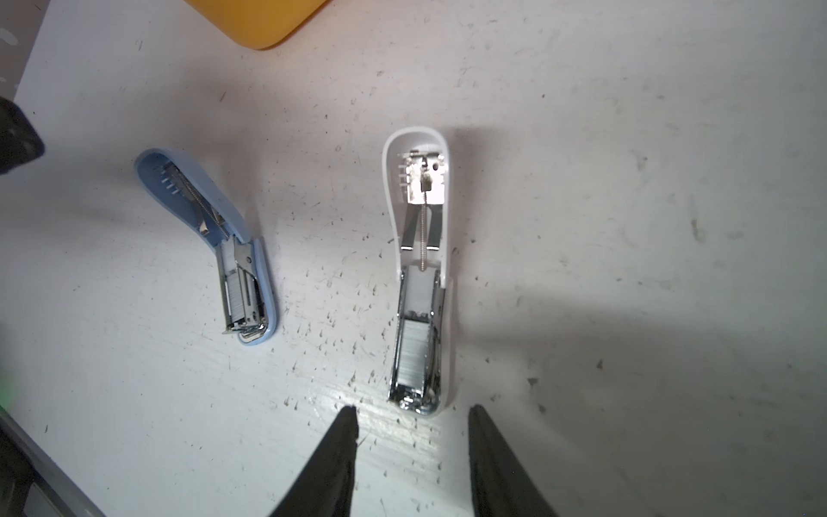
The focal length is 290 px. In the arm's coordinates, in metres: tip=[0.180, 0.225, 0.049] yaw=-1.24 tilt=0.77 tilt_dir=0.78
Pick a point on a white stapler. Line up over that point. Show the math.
White stapler: at (418, 291)
Where the gripper would land: (435, 398)
Gap right in the image ≈ -0.005 m
Gap up in the image ≈ 0.041 m
Image right, in the arm's axes = (cos(yaw), sin(yaw)) = (cos(-1.24), sin(-1.24)) = (0.325, -0.946)
Image up, in the arm's axes = (-sin(yaw), cos(yaw)) = (0.946, 0.325)
Move = gap right × image right + gap up × image up = -0.005 × (0.325, -0.946) + 0.041 × (0.946, 0.325) = (0.037, 0.018) m
New position = tip + move = (0.180, 0.225) + (0.037, 0.018) = (0.217, 0.243) m
Distance to move = √(0.037² + 0.018²) = 0.041 m
Lined up before moving (within 0.02 m)? 0.041 ≥ 0.02, so no
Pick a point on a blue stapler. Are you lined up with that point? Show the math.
Blue stapler: at (214, 237)
Where the gripper would land: (435, 398)
Gap right in the image ≈ -0.129 m
Gap up in the image ≈ 0.075 m
Image right, in the arm's axes = (cos(yaw), sin(yaw)) = (cos(-1.24), sin(-1.24)) = (0.325, -0.946)
Image up, in the arm's axes = (-sin(yaw), cos(yaw)) = (0.946, 0.325)
Move = gap right × image right + gap up × image up = -0.129 × (0.325, -0.946) + 0.075 × (0.946, 0.325) = (0.029, 0.146) m
New position = tip + move = (0.180, 0.225) + (0.029, 0.146) = (0.209, 0.371) m
Distance to move = √(0.029² + 0.146²) = 0.149 m
Lined up (within 0.02 m)? 0.149 ≥ 0.02, so no
